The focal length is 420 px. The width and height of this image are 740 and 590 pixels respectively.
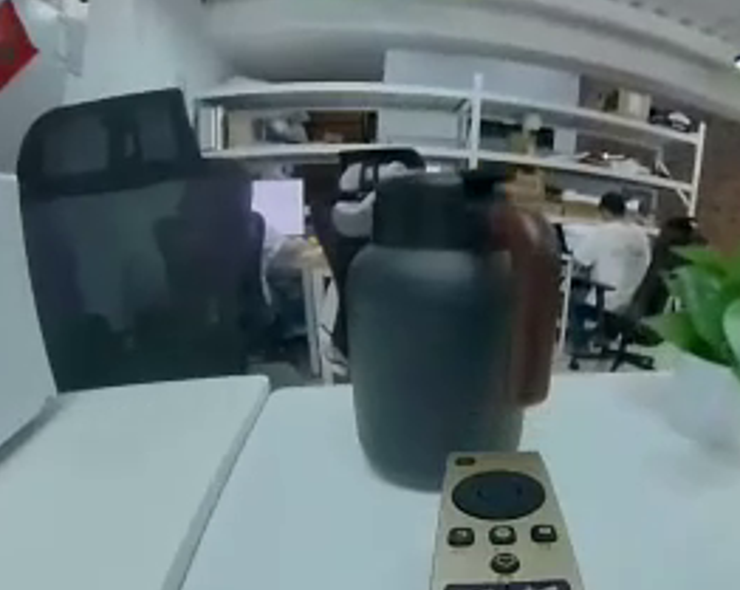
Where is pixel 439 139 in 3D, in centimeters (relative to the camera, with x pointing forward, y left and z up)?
(405.8, -58.3, 146.1)

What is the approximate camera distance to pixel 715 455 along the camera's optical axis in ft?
0.91

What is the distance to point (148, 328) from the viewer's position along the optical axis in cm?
82.1

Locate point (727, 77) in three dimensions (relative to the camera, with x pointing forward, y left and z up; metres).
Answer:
(3.314, -3.269, 2.493)

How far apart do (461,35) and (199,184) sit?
3342mm

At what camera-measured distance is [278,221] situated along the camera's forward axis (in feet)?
8.99

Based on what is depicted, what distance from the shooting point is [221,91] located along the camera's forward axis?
301.9cm

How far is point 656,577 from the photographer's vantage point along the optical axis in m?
0.16

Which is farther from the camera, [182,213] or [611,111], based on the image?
[611,111]

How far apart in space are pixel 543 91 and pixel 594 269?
247.7cm

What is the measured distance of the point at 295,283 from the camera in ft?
9.17

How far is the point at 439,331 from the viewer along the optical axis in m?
0.26

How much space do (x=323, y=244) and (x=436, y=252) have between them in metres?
1.44

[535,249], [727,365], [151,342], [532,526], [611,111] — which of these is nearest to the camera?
[532,526]

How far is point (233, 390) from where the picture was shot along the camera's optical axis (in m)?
0.48

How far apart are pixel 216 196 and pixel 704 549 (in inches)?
35.49

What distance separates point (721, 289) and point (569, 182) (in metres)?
3.30

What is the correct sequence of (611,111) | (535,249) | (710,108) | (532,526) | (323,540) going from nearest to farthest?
1. (532,526)
2. (535,249)
3. (323,540)
4. (611,111)
5. (710,108)

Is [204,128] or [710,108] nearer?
[204,128]

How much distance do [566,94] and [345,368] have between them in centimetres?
384.0

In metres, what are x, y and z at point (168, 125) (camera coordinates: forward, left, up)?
(0.831, 0.381, 0.323)

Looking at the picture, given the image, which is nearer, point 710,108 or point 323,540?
point 323,540

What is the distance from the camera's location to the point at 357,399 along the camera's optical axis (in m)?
0.30
